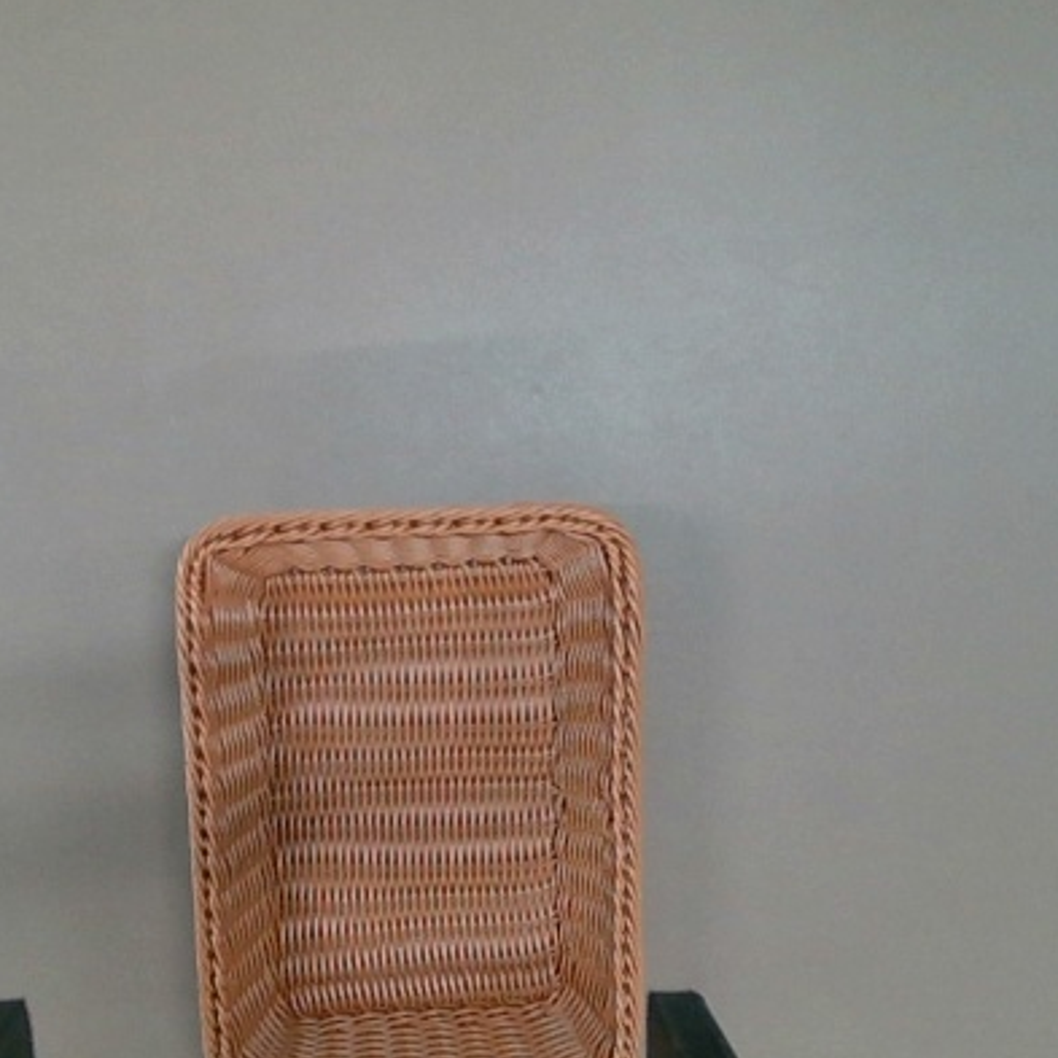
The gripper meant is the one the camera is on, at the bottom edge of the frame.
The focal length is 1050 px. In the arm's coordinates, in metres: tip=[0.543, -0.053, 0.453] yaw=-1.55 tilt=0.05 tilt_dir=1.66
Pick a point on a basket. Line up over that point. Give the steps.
Basket: at (413, 682)
Where the gripper would land: (421, 645)
Error right in the picture ≈ -0.005 m
Error up in the picture ≈ -0.022 m
Picture right, in the arm's axes = (cos(yaw), sin(yaw)) = (cos(-1.55), sin(-1.55)) = (0.021, -1.000)
Picture up, in the arm's axes = (-sin(yaw), cos(yaw)) = (1.000, 0.021)
Move = error right × picture right + error up × picture up = -0.005 × (0.021, -1.000) + (-0.022) × (1.000, 0.021) = (-0.022, 0.005) m
Target = tip + move = (0.543, -0.053) + (-0.022, 0.005) = (0.521, -0.048) m
Distance to move = √((-0.022)² + 0.005²) = 0.023 m
Lined up before the move (within 0.02 m)? 0.023 ≥ 0.02, so no
